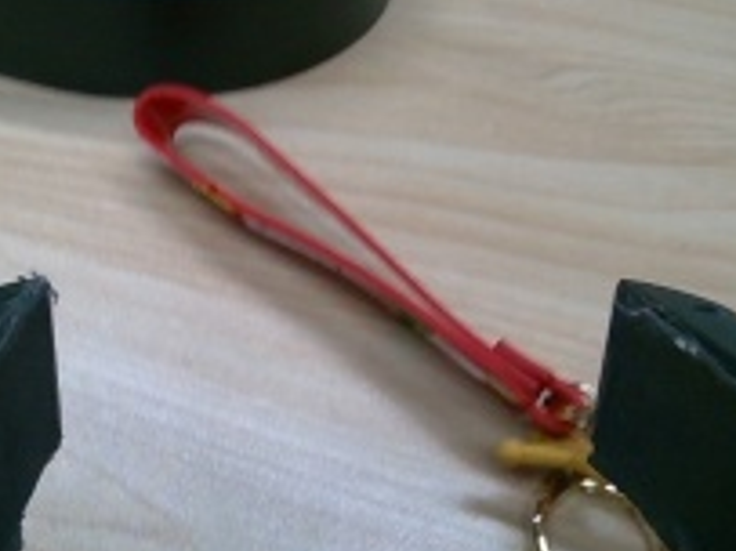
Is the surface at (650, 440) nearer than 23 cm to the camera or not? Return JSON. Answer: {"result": true}
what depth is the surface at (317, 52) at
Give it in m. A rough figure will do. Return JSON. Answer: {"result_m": 0.21}
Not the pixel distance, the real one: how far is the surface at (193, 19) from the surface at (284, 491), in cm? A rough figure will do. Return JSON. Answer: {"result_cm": 11}
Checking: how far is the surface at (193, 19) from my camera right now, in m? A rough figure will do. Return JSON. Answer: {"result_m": 0.18}
